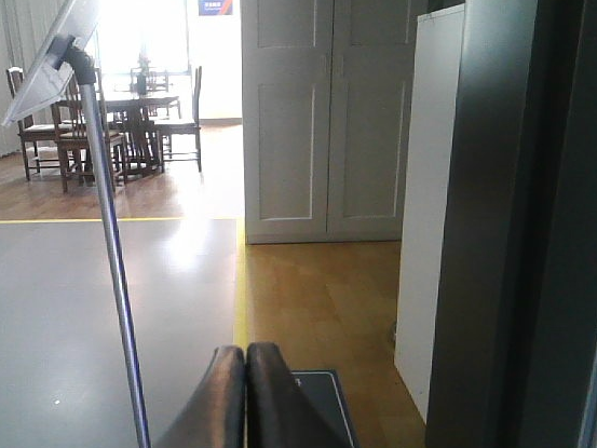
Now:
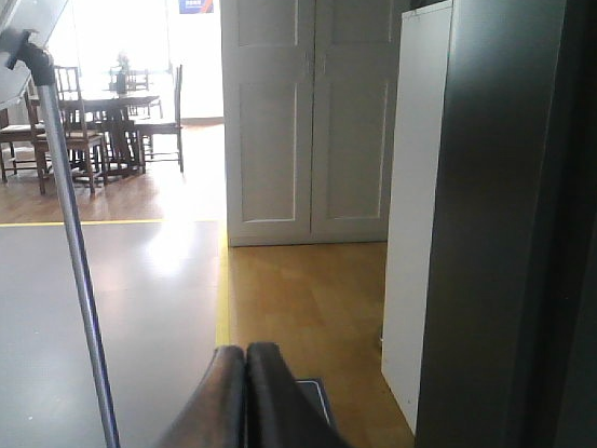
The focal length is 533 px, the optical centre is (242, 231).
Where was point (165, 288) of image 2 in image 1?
[184, 283]
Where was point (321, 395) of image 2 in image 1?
[335, 386]
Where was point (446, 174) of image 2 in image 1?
[457, 171]
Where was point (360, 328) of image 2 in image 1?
[374, 324]
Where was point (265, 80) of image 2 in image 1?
[283, 81]
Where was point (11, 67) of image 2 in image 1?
[57, 68]
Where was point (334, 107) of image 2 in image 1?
[351, 108]
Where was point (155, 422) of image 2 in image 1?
[176, 408]
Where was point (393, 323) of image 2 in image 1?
[406, 316]
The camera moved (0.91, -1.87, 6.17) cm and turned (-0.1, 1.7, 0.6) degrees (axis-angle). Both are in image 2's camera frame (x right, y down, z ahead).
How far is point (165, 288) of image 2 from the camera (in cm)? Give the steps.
Same point in image 1: (184, 283)
Lens distortion: small
With the camera's turn undone = (184, 283) rotated by (0.1, -1.7, -0.6) degrees = (168, 283)
Parallax in y = 283 - 288 = -5 px, too small to triangulate
Depth ≈ 239.9 cm
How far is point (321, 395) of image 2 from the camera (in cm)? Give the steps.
Same point in image 1: (335, 386)
Lens distortion: small
With the camera's turn undone = (335, 386) rotated by (0.1, -1.7, -0.6) degrees = (320, 383)
Parallax in y = 383 - 395 = -12 px
Pixels from centre = 383 - 231 = 152 px
Depth = (focal length · move down - pixels from centre · move ahead) / parallax = (533 · (-1.87) - 152 · 6.17) / (-12) = (-996.71 - 937.84) / (-12) = -1934.55 / (-12) = 161.2 cm
